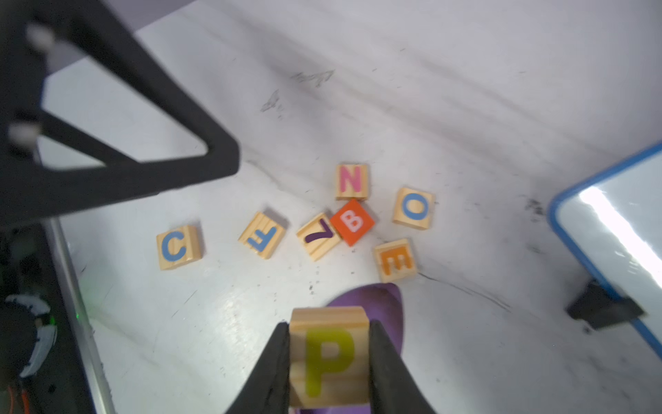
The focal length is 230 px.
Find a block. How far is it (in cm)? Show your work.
Position in the image: (178, 243)
Opposite edges: (172, 230), (183, 264)
Span in pixels = sqrt((183 - 172)^2 + (264 - 230)^2) = 36 px
True span: about 3.1 cm
Distance = focal length * true span / span in pixels = 230 * 3.1 / 36 = 19.8 cm
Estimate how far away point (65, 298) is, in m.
0.205
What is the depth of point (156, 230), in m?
0.223
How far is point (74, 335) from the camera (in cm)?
19.8
